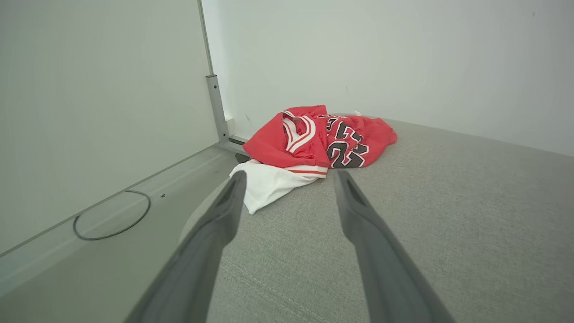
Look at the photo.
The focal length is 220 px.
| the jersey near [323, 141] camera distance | 36 cm |
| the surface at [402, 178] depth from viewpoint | 31 cm |
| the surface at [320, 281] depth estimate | 21 cm |
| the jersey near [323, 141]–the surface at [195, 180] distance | 84 cm |
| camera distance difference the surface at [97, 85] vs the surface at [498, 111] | 8 cm |
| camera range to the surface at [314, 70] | 76 cm |
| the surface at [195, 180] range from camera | 103 cm |
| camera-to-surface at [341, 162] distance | 34 cm |
